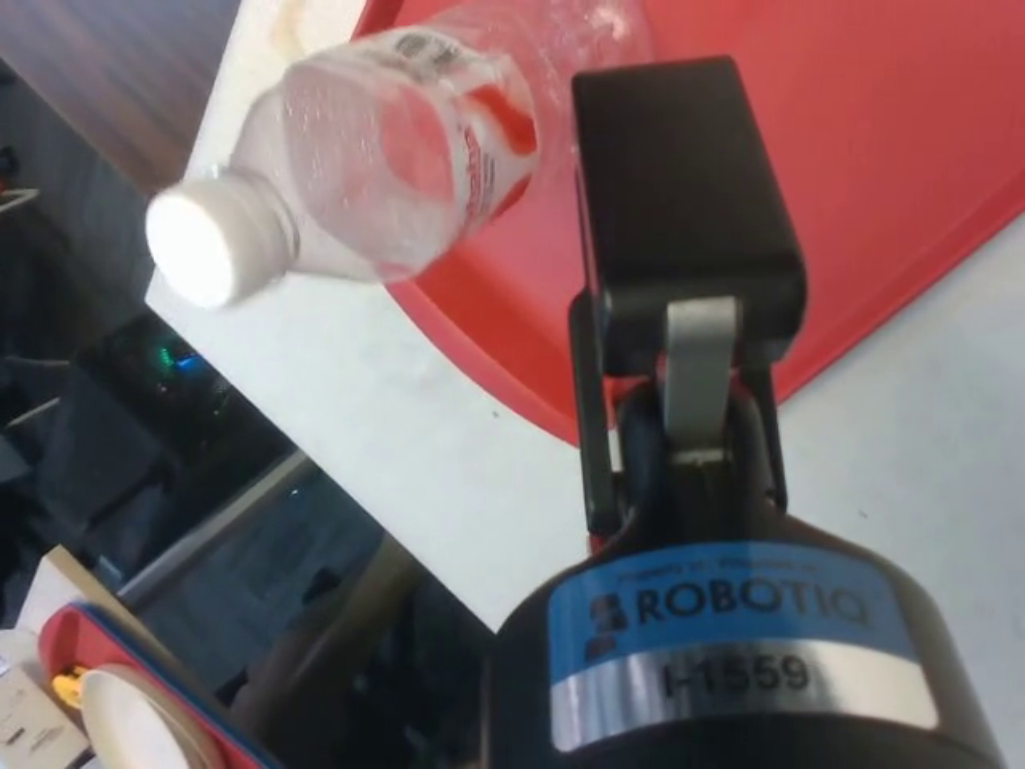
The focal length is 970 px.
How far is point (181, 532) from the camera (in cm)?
164.8
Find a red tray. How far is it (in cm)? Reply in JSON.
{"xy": [888, 100], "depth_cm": 36.1}
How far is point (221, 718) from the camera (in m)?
1.141
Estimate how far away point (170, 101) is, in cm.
59.4
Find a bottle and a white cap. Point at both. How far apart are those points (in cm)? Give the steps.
Bottle: at (396, 140), depth ≈ 25.6 cm
White cap: at (221, 241), depth ≈ 23.6 cm
Difference in the image plane ≈ 5.0 cm
Depth difference = 25.6 - 23.6 = 2.0 cm
Straight-line distance = √(difference in the image plane² + depth difference²) = √(5.0² + 2.0²) = 5.4 cm
